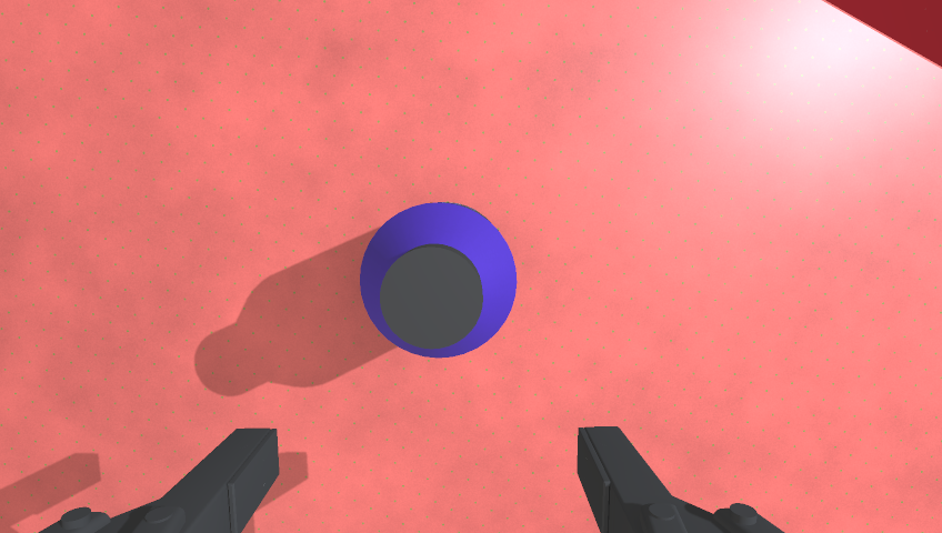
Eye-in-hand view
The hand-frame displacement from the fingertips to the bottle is 0.1 inches right, 1.7 inches up and 0.8 inches forward.
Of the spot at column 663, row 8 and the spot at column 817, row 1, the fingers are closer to the spot at column 663, row 8.
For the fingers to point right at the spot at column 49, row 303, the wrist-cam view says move up.
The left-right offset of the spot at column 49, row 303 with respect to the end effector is 7.7 inches left.
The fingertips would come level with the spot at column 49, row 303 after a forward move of 5.2 inches.
